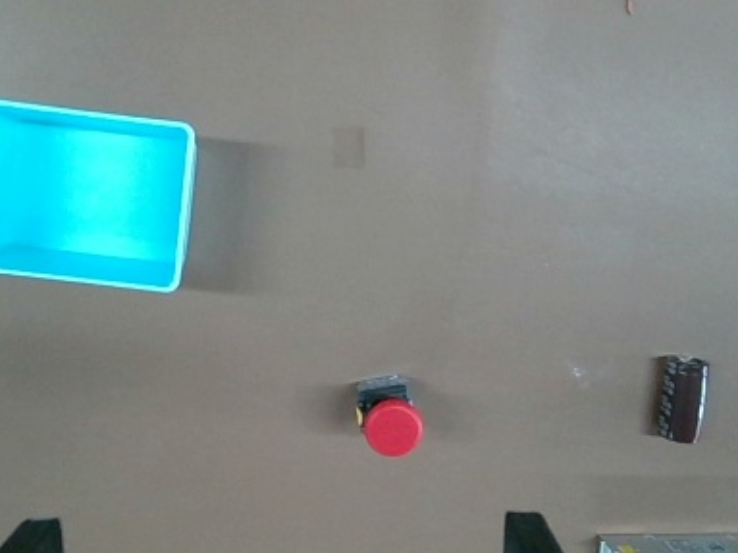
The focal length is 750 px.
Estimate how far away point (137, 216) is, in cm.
54.4
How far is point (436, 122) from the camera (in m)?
0.55
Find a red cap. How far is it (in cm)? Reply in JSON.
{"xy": [392, 424], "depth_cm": 49.7}
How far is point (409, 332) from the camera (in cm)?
56.4
